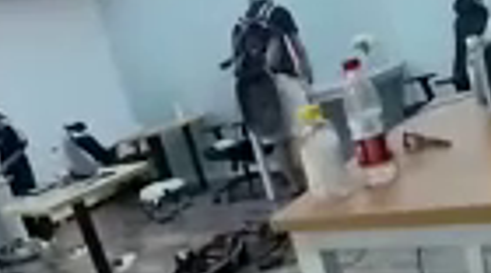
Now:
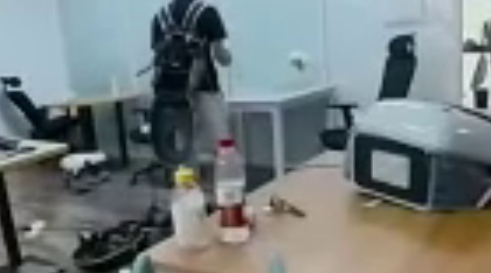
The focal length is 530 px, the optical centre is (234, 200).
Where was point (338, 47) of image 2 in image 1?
[401, 24]
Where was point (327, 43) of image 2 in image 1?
[390, 22]
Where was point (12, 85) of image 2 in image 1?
[77, 131]
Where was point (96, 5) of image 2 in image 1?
[145, 35]
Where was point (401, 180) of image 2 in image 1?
out of view
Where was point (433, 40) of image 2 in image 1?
out of view
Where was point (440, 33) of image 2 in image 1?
out of view
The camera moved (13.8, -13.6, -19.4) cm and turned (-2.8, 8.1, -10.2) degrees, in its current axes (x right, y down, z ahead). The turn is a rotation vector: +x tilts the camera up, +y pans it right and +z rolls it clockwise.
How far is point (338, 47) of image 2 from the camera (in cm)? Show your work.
Match in image 1: (401, 24)
Lens distortion: too large to triangulate
Depth: about 422.0 cm
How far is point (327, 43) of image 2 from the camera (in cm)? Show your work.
Match in image 1: (390, 22)
Lens distortion: too large to triangulate
Depth: about 426.5 cm
